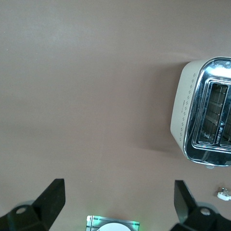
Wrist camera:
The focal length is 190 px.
1. Work out how much the end effector should move sideways and vertically to point at the toaster at x=221, y=118. Answer in a sentence.
21.3 centimetres to the right and 2.5 centimetres up should do it.
